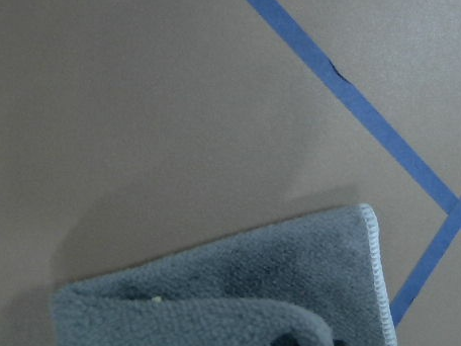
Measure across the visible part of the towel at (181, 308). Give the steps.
Real size ~ 13.0 cm
Opposite edges: (55, 327), (383, 279)
Apparent size = sqrt((383 - 55)**2 + (327 - 279)**2) = 331 px
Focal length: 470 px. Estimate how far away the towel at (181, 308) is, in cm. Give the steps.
Distance from the camera = focal length * real size / apparent size = 470 * 13.0 / 331 = 18.5 cm
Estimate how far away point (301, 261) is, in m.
0.194
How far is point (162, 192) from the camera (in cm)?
18.2
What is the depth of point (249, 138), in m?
0.196
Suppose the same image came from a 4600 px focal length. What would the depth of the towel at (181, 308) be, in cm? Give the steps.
Distance from the camera = focal length * real size / apparent size = 4600 * 13.0 / 331 = 180.7 cm
